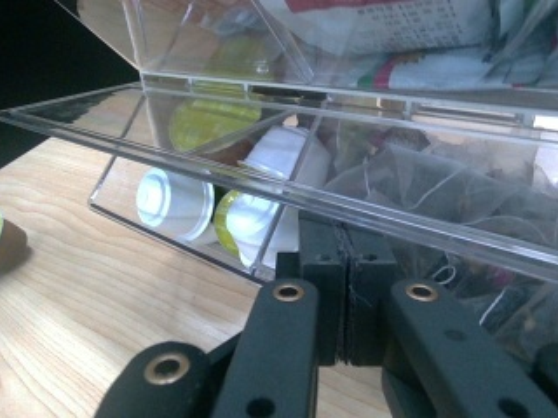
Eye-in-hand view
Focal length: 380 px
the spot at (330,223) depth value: 9.8 centimeters.
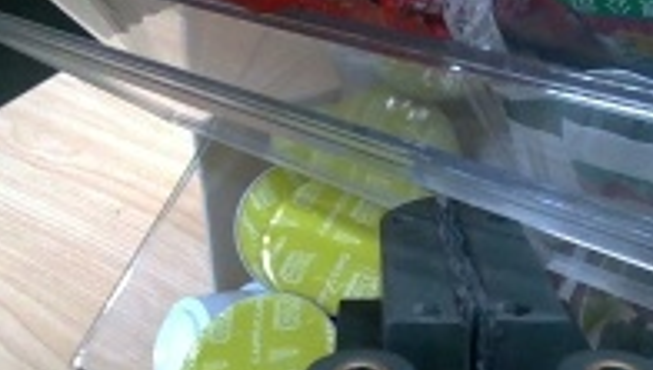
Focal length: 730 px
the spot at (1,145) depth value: 50.2 centimeters.
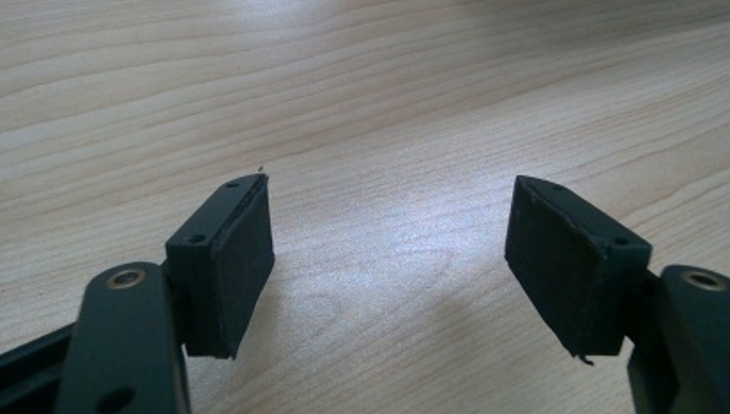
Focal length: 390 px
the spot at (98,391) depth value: 4.8 centimeters.
